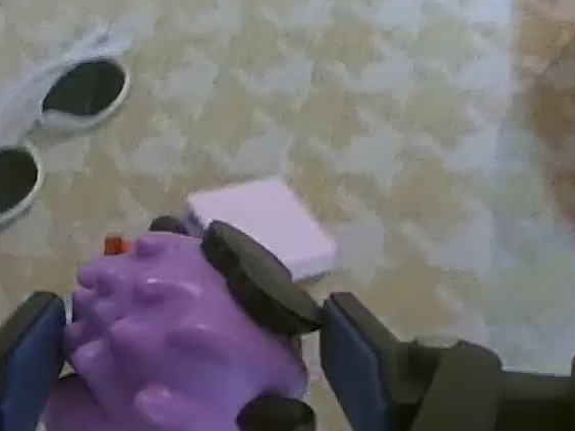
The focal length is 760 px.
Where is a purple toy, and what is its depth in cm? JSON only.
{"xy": [175, 371], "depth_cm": 12.8}
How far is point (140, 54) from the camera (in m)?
0.38
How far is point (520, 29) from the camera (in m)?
0.33
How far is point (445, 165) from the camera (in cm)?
28.9
